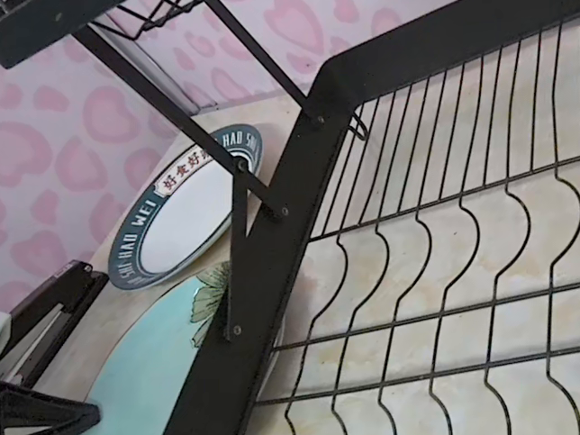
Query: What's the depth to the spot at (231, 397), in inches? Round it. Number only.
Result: 16
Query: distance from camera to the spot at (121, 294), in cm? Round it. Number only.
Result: 71
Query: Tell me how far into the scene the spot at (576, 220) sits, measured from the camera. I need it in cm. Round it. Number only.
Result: 34
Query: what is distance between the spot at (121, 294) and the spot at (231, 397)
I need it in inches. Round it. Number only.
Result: 13
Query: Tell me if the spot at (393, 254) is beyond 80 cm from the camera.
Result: no
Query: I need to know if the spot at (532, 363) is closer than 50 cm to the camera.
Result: yes
